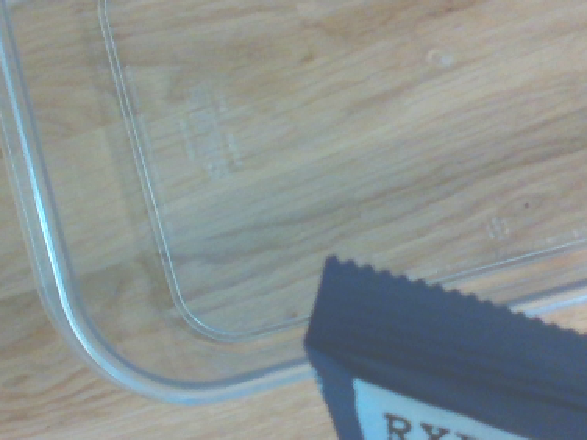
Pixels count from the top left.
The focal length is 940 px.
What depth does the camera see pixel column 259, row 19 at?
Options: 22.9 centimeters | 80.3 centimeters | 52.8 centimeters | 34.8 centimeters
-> 34.8 centimeters
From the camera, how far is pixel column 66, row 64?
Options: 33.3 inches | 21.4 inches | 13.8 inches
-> 13.8 inches
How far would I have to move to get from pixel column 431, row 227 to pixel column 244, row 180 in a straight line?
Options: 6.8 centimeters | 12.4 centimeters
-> 6.8 centimeters
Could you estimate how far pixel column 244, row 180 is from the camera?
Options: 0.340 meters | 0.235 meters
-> 0.340 meters
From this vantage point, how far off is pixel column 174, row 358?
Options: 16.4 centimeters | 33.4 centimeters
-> 33.4 centimeters
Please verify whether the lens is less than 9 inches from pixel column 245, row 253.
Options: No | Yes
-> No
